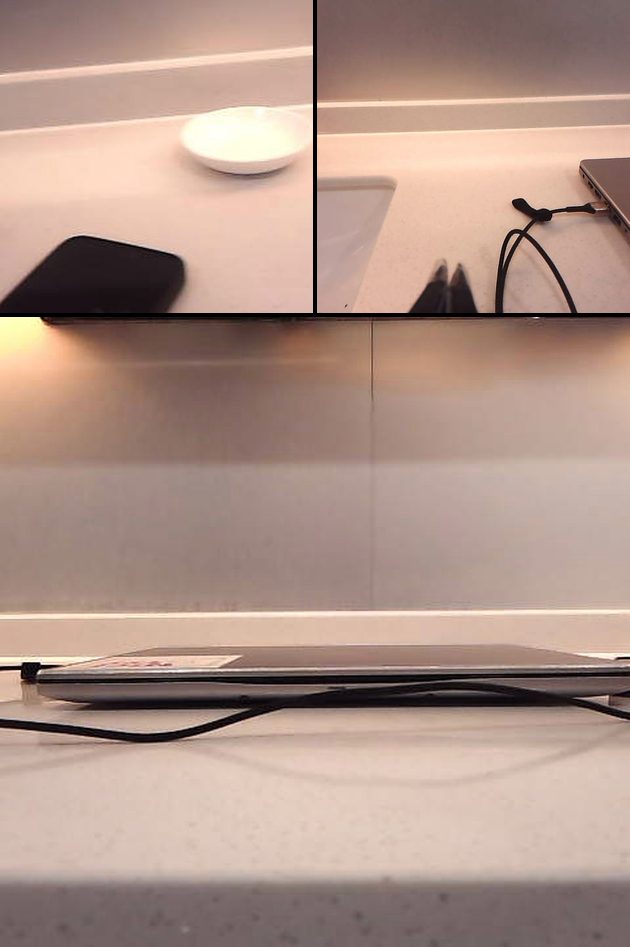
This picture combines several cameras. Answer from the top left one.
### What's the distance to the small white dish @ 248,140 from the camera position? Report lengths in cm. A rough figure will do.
46 cm

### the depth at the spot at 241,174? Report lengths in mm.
421 mm

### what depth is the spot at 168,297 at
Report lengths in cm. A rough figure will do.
29 cm

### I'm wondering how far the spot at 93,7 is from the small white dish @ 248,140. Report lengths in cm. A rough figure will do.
18 cm

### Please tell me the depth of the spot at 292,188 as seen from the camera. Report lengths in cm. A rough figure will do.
40 cm

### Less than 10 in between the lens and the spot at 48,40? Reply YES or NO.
NO

